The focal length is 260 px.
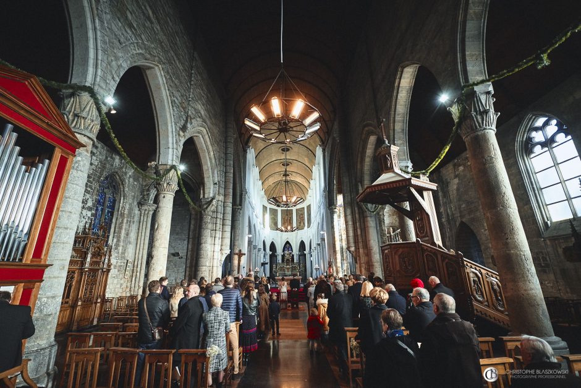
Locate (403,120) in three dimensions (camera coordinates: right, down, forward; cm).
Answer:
(356, -230, 817)

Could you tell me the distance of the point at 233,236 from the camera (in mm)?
15672

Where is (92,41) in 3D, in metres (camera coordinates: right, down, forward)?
(-3.49, -2.69, 4.55)

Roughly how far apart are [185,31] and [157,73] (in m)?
3.38

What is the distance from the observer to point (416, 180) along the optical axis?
6125 millimetres

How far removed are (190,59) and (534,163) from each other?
12864 mm

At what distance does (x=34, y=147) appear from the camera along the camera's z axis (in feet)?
11.8

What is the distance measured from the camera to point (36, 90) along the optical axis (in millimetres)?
3189

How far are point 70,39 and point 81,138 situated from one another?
1945mm

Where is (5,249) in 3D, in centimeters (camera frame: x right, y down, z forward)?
(-319, 62, 290)

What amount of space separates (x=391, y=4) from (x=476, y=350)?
9.82 metres

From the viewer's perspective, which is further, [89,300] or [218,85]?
[218,85]

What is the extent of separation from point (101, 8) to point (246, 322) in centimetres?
646

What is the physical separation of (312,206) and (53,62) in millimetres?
24143

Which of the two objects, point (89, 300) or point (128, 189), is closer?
point (89, 300)

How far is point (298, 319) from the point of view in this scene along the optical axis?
890 cm

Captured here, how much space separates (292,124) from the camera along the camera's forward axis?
66.2 feet

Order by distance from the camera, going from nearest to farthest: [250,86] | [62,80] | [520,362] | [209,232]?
[520,362] < [62,80] < [209,232] < [250,86]

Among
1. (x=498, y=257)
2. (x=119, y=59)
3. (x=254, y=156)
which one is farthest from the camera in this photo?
(x=254, y=156)

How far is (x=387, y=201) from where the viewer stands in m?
7.46

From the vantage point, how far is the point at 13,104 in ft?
9.43

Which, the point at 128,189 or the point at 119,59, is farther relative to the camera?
the point at 128,189

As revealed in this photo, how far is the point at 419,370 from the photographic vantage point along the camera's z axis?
2012mm
